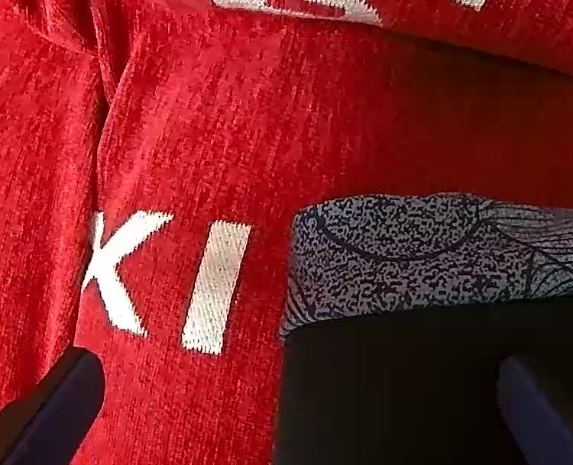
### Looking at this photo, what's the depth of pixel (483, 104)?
20.8 cm

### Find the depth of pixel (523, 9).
15.7 cm

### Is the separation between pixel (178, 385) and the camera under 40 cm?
yep

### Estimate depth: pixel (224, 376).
18.2 cm

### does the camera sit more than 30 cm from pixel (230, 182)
nope

